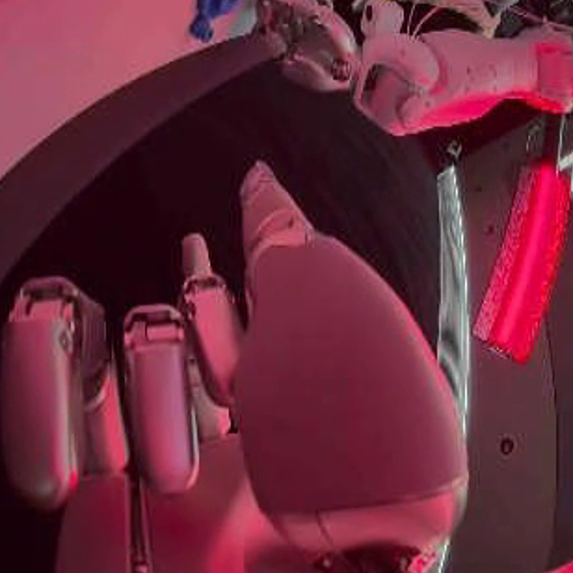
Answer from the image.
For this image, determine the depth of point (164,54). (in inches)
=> 8.1
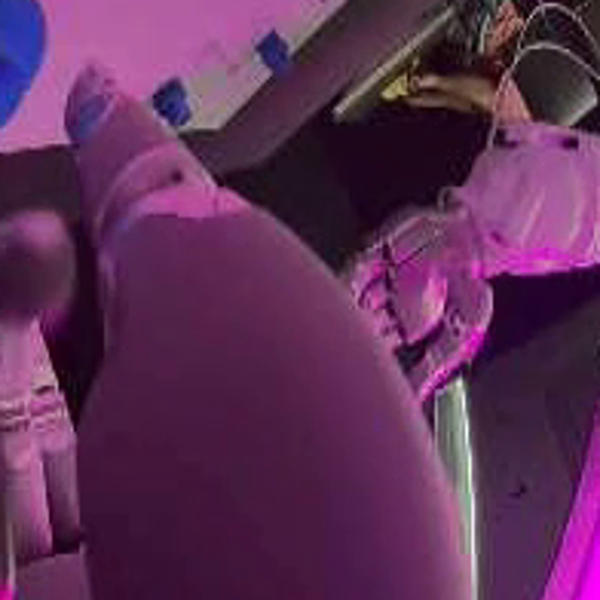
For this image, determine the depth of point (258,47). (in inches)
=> 11.4
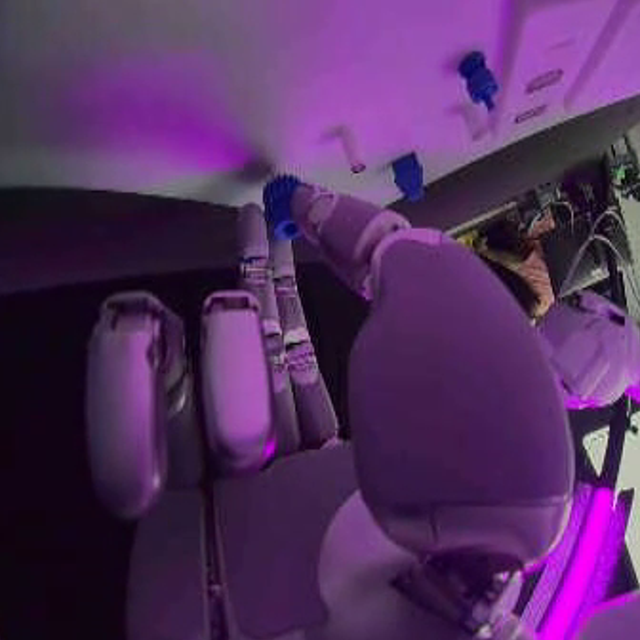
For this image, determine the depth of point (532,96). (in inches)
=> 3.7
